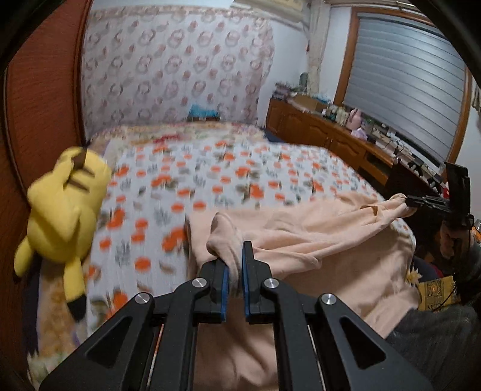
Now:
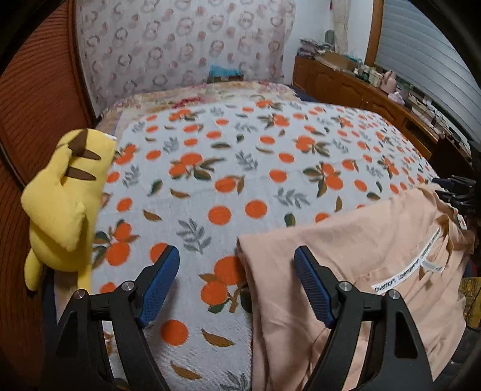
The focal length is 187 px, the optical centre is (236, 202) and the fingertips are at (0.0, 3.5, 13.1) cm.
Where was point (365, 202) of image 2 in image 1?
[280, 206]
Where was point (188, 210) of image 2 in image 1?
[159, 204]
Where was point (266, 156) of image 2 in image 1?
[212, 178]
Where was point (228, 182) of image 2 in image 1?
[185, 191]
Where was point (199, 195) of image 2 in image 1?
[167, 196]
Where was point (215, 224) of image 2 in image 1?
[175, 212]
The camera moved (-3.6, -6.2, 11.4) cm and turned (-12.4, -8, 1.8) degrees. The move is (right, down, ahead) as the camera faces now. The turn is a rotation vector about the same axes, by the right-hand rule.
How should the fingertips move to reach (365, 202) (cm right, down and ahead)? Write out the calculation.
Match in image 1: (280, 206)
Lens distortion: too large to triangulate
Depth by eye ~ 18.9 cm
Right of the camera ~ 16.0 cm
Down from the camera ~ 0.0 cm
From the fingertips = (right, down, depth) - fingertips = (16.0, 0.0, 18.9) - (0.0, 3.5, 13.1) = (16.0, -3.5, 5.8) cm
Between the fingers? no
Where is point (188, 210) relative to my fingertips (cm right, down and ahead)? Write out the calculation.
Match in image 1: (159, 204)
Lens distortion: small
Without the rotation = (159, 204) rotated by (12.4, 8, -1.8) degrees = (186, 166)
Shift in y = 166 - 210 = -44 px
Pixels from centre = 166 - 202 = -36 px
Depth = (focal length * move down - pixels from centre * move ahead) / shift = (187 * (-6.2) - (-36) * 11.4) / (-44) = (-1159.4 - (-410.4)) / (-44) = -749 / (-44) = 17.0 cm
Right of the camera = (x - centre x) * depth / focal length = (188 - 236) * 17.0 / 187 = -4.4 cm
Down from the camera = (y - centre y) * depth / focal length = (210 - 202) * 17.0 / 187 = 0.7 cm
From the fingertips = (right, down, depth) - fingertips = (-4.4, 0.7, 17.0) - (0.0, 3.5, 13.1) = (-4.4, -2.8, 3.9) cm
Between the fingers? no
